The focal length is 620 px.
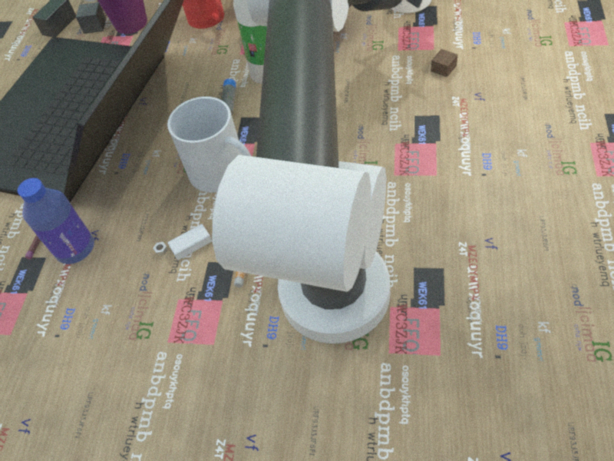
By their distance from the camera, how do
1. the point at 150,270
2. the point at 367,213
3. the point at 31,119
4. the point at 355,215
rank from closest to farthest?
the point at 355,215, the point at 367,213, the point at 150,270, the point at 31,119

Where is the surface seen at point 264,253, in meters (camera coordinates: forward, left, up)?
(0.519, 0.036, -0.019)

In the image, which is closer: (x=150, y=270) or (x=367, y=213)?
(x=367, y=213)

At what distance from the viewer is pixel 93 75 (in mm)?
1091

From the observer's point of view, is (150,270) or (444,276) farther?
(150,270)

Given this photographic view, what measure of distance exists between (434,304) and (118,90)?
1.675ft

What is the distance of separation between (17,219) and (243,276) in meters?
0.379

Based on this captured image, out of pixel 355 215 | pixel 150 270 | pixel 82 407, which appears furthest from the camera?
pixel 150 270

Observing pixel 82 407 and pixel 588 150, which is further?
pixel 588 150

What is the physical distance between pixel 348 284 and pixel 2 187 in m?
0.669

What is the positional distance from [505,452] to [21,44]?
43.31 inches

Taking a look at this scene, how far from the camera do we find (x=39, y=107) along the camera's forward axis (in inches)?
41.71

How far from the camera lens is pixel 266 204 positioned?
1.677ft

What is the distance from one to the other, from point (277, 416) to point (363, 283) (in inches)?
7.22

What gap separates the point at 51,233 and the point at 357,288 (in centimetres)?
40.8

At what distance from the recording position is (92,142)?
866 mm

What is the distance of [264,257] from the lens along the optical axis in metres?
0.523

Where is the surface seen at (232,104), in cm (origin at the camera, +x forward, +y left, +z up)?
(100.6, 12.0, 20.3)

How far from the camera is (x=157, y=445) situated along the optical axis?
2.324ft

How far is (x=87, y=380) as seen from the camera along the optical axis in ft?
2.511

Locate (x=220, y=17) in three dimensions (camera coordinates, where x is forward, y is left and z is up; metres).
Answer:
(1.112, 0.155, 0.382)

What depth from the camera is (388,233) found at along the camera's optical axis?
0.840 m

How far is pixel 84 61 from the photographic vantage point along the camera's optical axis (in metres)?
1.118
